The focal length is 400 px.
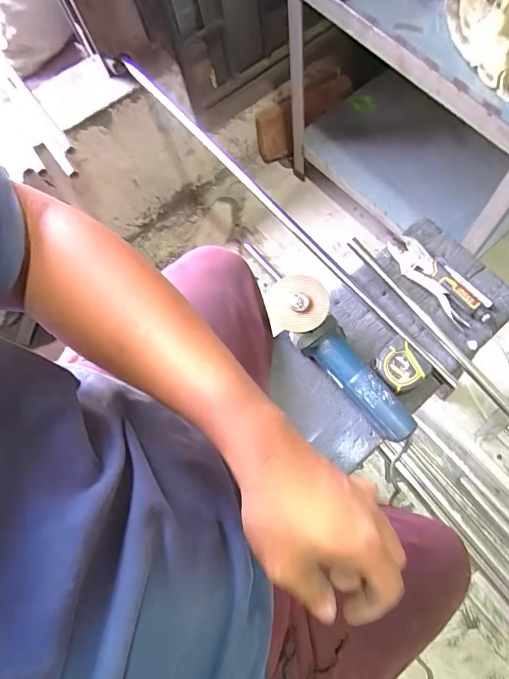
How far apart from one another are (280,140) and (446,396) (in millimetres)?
865

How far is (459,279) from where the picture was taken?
0.663m

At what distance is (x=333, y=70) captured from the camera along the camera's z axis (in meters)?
1.162

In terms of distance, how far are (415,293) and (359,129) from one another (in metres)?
0.642

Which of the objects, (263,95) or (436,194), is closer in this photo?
(436,194)

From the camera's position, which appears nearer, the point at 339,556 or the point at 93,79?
the point at 339,556

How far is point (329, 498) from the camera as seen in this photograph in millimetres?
261

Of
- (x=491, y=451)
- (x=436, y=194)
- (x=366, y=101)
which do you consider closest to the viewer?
(x=491, y=451)

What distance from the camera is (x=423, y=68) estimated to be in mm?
644

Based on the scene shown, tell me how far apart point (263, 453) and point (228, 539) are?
0.300 feet

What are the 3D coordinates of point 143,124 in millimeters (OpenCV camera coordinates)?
(-237, -483, 992)

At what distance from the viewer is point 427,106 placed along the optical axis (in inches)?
39.02

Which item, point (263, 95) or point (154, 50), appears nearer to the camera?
point (154, 50)

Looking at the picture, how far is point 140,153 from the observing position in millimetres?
1024

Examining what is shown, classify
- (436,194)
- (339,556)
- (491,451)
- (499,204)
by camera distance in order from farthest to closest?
(436,194)
(491,451)
(499,204)
(339,556)

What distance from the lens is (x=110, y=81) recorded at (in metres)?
0.968

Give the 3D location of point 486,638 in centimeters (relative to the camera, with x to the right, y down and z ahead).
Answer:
(51.8, 66.7, 79.6)

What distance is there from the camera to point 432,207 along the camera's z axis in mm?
1024

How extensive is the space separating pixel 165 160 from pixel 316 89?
47.9 centimetres

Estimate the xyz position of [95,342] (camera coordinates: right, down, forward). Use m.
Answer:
(-0.111, 0.004, 0.315)

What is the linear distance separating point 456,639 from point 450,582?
1.606 ft

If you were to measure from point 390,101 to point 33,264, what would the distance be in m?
1.083

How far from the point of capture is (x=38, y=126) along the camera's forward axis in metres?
1.080
